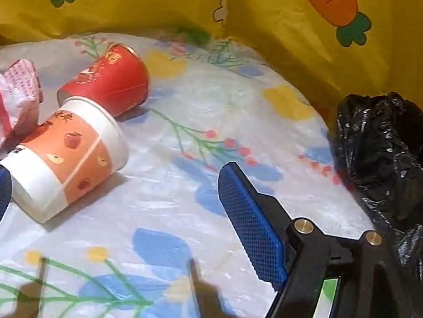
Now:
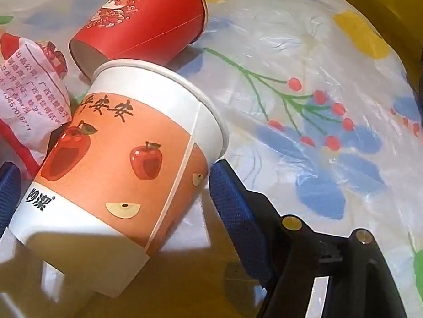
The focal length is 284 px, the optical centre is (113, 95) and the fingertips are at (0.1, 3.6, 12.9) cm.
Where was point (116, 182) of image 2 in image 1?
[55, 147]
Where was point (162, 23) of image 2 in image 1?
[116, 86]
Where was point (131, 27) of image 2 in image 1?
[95, 85]
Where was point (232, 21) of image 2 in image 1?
[174, 91]
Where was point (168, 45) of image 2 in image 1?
[120, 102]
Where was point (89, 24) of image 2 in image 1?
[70, 82]
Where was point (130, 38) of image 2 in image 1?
[93, 92]
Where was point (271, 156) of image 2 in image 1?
[179, 174]
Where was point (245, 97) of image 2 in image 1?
[170, 139]
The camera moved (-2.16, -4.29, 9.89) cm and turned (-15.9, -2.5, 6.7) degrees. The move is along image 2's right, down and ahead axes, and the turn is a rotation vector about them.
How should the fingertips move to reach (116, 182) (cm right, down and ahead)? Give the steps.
Same point in image 1: (55, 147)
Lens distortion: small
Without the rotation = (55, 147) rotated by (15.9, 2.5, -6.7) degrees = (70, 73)
Shift in y = 73 - 182 = -109 px
Pixels from centre = 73 - 95 = -22 px
Depth = (focal length * move down - pixels from centre * move ahead) / shift = (284 * (-4.29) - (-22) * 9.89) / (-109) = (-1218.36 - (-217.58)) / (-109) = -1000.78 / (-109) = 9.2 cm
Right of the camera = (x - centre x) * depth / focal length = (116 - 113) * 9.2 / 284 = 0.1 cm
Down from the camera = (y - centre y) * depth / focal length = (182 - 95) * 9.2 / 284 = 2.8 cm
Offset = (right, down, depth) - fingertips = (0.1, 2.8, 9.2) - (0.1, 3.6, 12.9) = (0.0, -0.8, -3.7) cm
Is that point where the fingertips would close? maybe
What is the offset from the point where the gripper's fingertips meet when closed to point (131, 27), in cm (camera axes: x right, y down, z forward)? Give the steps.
Same point in image 1: (95, 85)
Lens distortion: small
Without the rotation = (95, 85) rotated by (15.9, 2.5, -6.7) degrees = (101, 5)
Shift in x = 101 - 131 = -30 px
Pixels from centre = 101 - 113 = -12 px
Depth = (focal length * move right - pixels from centre * move ahead) / shift = (284 * (-2.16) - (-12) * 9.89) / (-30) = (-613.44 - (-118.68)) / (-30) = -494.76 / (-30) = 16.5 cm
Right of the camera = (x - centre x) * depth / focal length = (131 - 113) * 16.5 / 284 = 1.0 cm
Down from the camera = (y - centre y) * depth / focal length = (27 - 95) * 16.5 / 284 = -4.0 cm
Offset = (right, down, depth) - fingertips = (1.0, -4.0, 16.5) - (0.1, 3.6, 12.9) = (0.9, -7.6, 3.6) cm
Is that point where the fingertips would close? no
